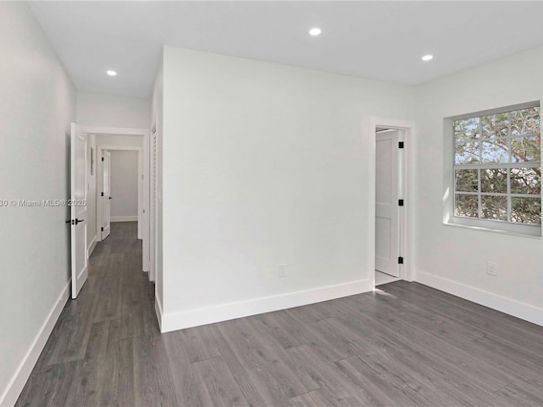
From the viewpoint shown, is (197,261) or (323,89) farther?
(323,89)

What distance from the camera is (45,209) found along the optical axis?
275 centimetres

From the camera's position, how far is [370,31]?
104 inches

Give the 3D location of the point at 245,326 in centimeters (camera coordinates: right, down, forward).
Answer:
(-24, 113, 299)

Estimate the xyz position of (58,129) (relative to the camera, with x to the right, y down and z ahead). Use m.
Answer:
(-2.12, -0.74, 3.22)

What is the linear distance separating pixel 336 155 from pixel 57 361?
3.16 m

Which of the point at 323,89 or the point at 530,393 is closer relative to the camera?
the point at 530,393

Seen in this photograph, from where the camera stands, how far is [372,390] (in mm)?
2068

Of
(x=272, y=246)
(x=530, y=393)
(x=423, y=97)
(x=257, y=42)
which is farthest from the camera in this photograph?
(x=423, y=97)

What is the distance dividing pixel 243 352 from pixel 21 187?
1953 mm

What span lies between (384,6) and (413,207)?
266 centimetres

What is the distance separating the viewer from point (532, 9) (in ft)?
7.66

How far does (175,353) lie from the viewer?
2509 millimetres

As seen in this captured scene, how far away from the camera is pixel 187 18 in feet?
7.90

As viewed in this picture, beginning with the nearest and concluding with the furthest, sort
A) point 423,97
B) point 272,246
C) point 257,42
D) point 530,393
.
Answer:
point 530,393 → point 257,42 → point 272,246 → point 423,97

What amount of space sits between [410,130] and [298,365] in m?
3.26

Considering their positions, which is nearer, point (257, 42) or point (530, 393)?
point (530, 393)

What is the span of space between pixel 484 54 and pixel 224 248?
10.4ft

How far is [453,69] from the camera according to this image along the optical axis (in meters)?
3.59

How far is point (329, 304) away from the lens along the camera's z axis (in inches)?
140

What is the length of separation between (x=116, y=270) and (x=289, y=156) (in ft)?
10.8

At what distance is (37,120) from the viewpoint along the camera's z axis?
8.26 feet

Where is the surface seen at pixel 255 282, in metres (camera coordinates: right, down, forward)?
(-0.16, 0.80, 3.29)
